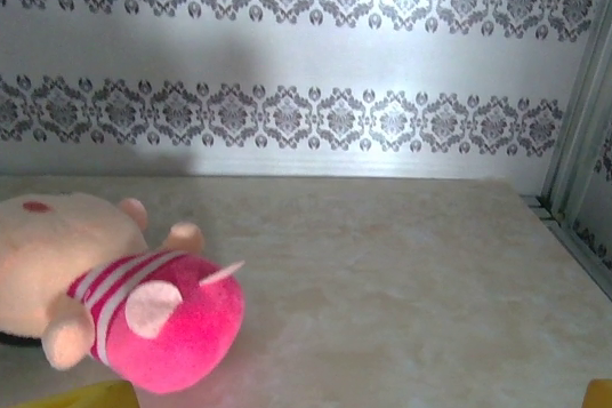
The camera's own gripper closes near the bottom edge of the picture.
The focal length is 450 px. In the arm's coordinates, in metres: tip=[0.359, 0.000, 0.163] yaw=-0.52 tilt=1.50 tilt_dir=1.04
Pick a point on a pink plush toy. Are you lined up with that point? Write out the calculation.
Pink plush toy: pixel (133, 300)
Spot straight below the gripper: below the picture
Error right in the picture ≈ -0.111 m
Error up in the picture ≈ 0.116 m
Picture right, in the arm's axes = (cos(yaw), sin(yaw)) = (cos(-0.52), sin(-0.52)) = (0.868, -0.497)
Picture up, in the arm's axes = (-sin(yaw), cos(yaw)) = (0.497, 0.868)
Move = error right · picture right + error up · picture up = -0.111 · (0.868, -0.497) + 0.116 · (0.497, 0.868) = (-0.039, 0.156) m
Goal = tip + move = (0.359, 0.000) + (-0.039, 0.156) = (0.320, 0.156) m
Length of the move = √((-0.039)² + 0.156²) = 0.161 m
Lined up (within 0.02 m)? 0.161 ≥ 0.02, so no
